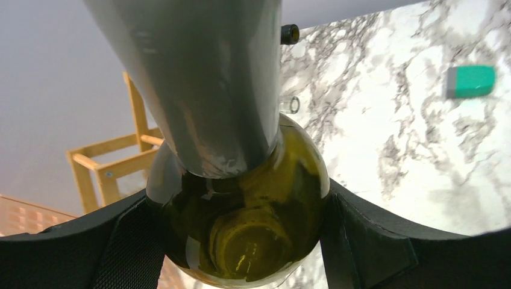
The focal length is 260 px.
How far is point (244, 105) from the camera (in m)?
0.064
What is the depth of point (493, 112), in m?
0.341
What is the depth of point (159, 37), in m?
0.048
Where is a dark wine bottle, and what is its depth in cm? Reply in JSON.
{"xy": [238, 223], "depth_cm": 8.8}
